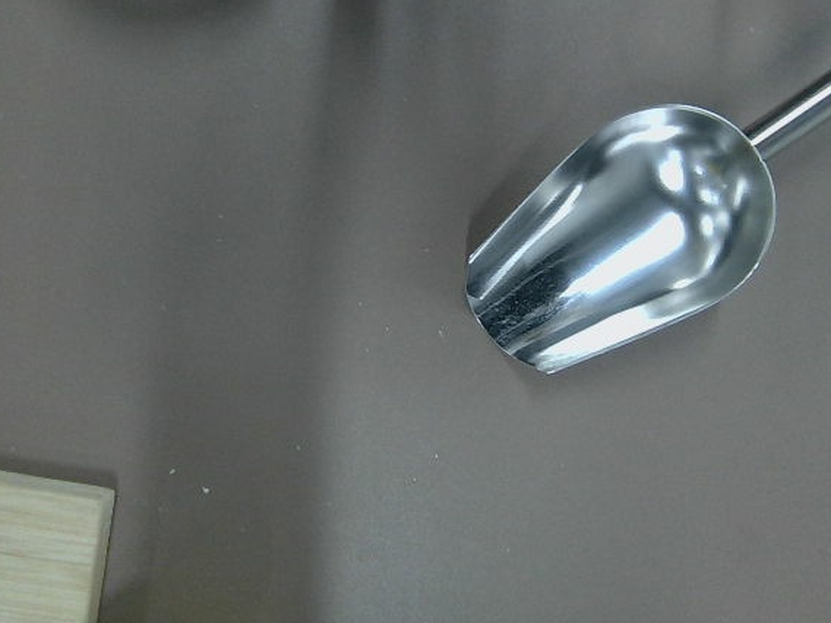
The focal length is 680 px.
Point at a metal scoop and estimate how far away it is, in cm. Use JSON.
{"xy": [626, 240], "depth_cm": 32.8}
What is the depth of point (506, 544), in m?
0.351
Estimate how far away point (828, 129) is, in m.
0.355
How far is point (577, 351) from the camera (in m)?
0.335
